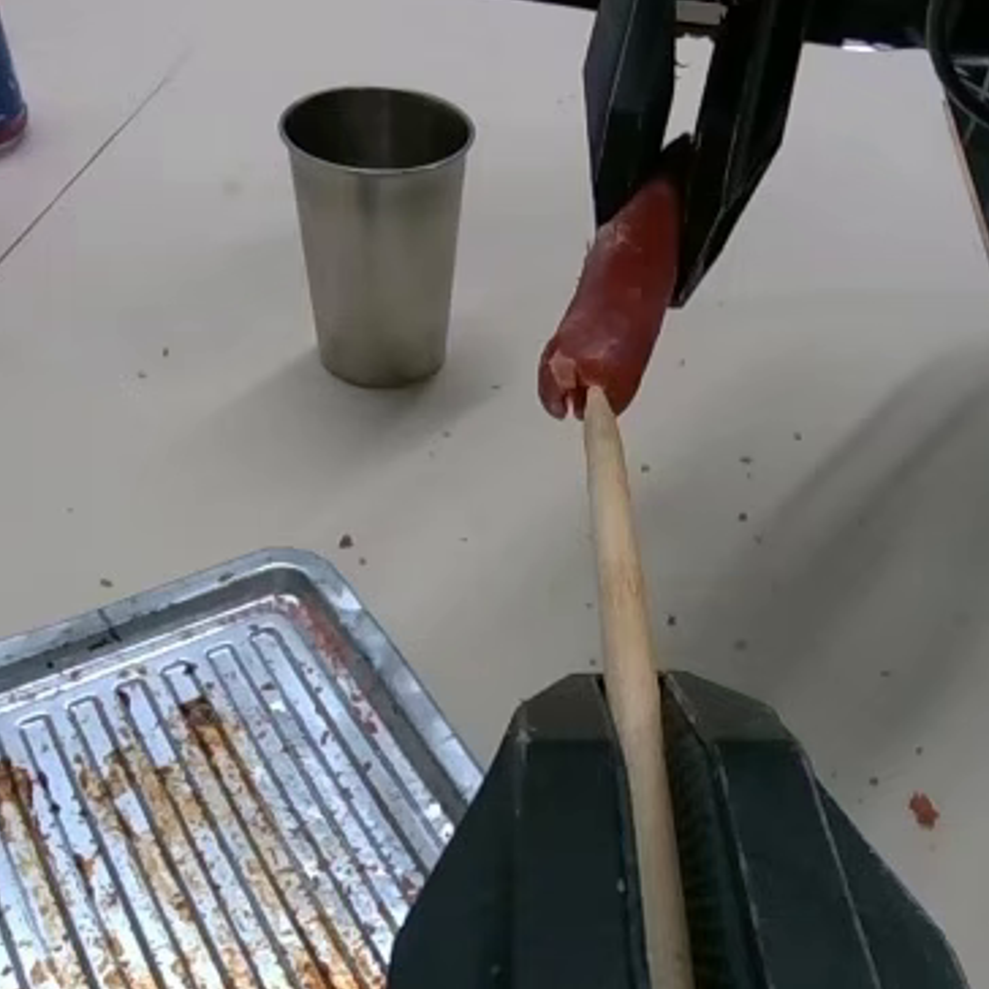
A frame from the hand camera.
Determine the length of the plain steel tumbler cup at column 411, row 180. 98 mm.
